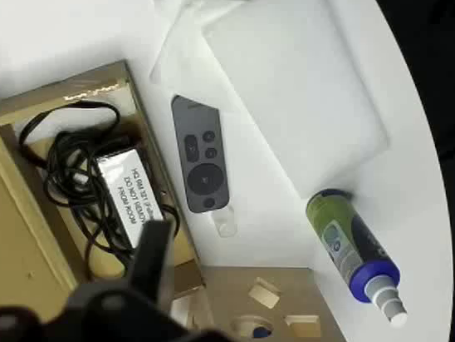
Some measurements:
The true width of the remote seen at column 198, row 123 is 4.5 centimeters.
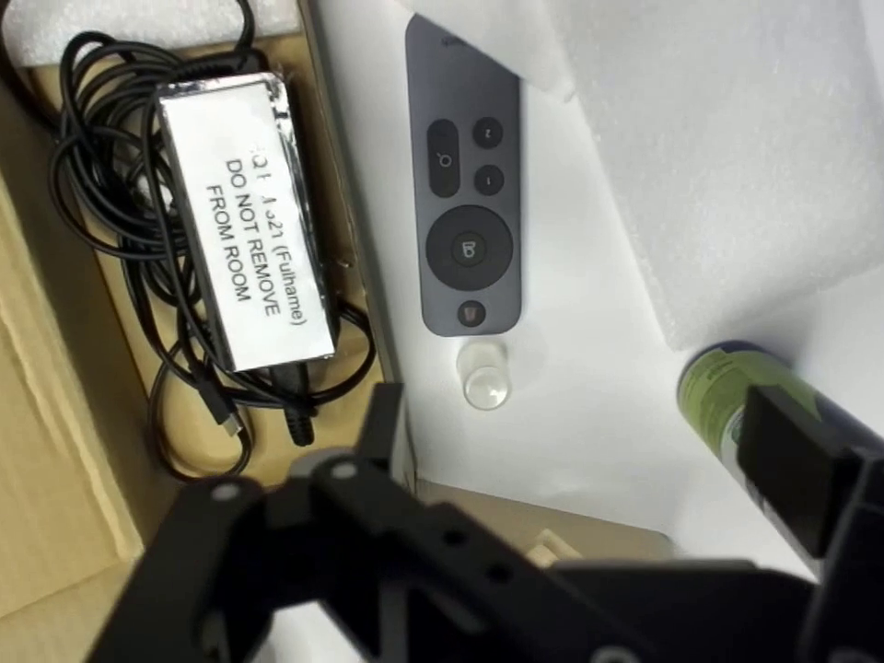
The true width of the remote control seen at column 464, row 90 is 4.5 centimeters.
